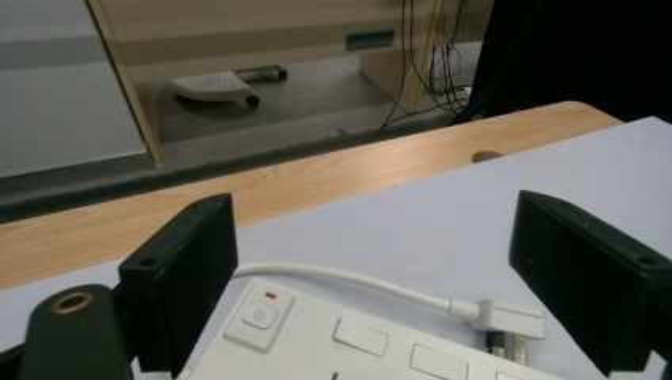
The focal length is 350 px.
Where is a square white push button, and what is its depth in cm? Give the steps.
Location: (354, 334)
Edge pixels: (337, 328), (385, 345)
Apparent size = √((385 - 337)² + (345 - 328)²) = 51 px
True size ≈ 2.8 cm
Distance = focal length × true size / apparent size = 350 × 2.8 / 51 = 19.2 cm
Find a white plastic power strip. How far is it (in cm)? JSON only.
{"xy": [292, 336], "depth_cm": 19.2}
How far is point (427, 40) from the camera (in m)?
1.459
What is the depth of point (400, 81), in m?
1.705
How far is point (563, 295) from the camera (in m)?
0.081
